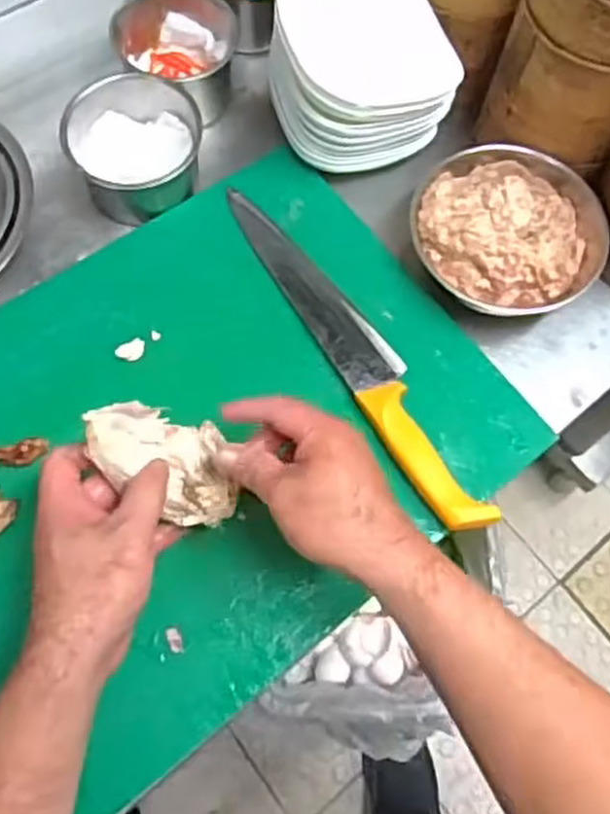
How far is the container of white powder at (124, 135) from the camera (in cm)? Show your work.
Edges: (130, 71), (131, 227)
Physical size parallel to the image plane: about 14.8 cm
Apparent size = sqrt((131 - 130)^2 + (227 - 71)^2) = 156 px
Focal length: about 770 px
Distance from the camera = focal length * physical size / apparent size = 770 * 14.8 / 156 = 73.1 cm
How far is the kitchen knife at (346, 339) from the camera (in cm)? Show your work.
Edges: (234, 190), (477, 529)
Physical size parallel to the image plane: about 35.9 cm
Apparent size = sqrt((477 - 234)^2 + (529 - 190)^2) = 417 px
Distance from the camera = focal length * physical size / apparent size = 770 * 35.9 / 417 = 66.3 cm
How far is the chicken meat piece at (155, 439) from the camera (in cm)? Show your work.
Edges: (85, 448), (237, 490)
Physical size parallel to the image plane: about 10.7 cm
Apparent size = sqrt((237 - 85)^2 + (490 - 448)^2) = 158 px
Distance from the camera = focal length * physical size / apparent size = 770 * 10.7 / 158 = 52.1 cm
